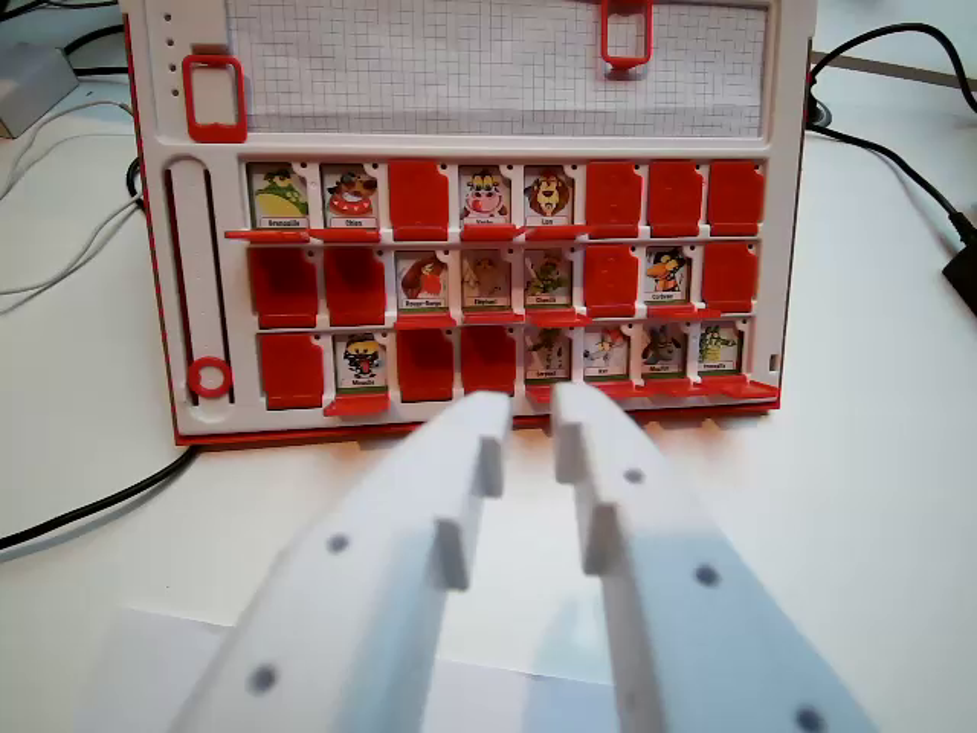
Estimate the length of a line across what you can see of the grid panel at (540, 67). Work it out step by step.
Real span: about 23.6 cm
Edges: (242, 63), (761, 70)
Span in the image = sqrt((761 - 242)^2 + (70 - 63)^2) = 519 px
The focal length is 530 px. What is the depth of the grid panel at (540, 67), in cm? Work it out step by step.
Distance = focal length * real span / span in the image = 530 * 23.6 / 519 = 24.1 cm
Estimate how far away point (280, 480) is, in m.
0.25
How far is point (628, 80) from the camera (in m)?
0.25
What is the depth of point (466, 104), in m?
0.24
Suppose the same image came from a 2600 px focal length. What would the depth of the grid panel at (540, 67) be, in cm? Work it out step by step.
Distance = focal length * real span / span in the image = 2600 * 23.6 / 519 = 118.2 cm
